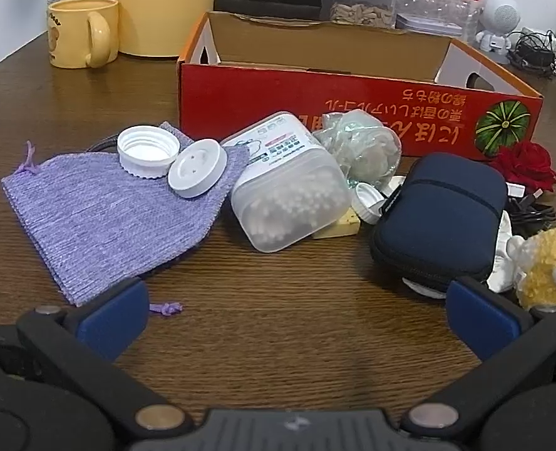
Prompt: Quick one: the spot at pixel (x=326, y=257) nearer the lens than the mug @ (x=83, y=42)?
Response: yes

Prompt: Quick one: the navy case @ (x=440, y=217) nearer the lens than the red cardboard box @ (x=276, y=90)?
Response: yes

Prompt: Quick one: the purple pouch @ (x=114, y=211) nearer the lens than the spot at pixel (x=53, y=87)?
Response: yes

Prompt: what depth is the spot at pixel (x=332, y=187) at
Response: Maybe 26.8 cm.

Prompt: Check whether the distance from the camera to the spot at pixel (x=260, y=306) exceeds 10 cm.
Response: yes

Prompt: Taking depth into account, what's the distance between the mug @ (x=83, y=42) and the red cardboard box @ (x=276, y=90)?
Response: Around 30.4 cm, point to point.

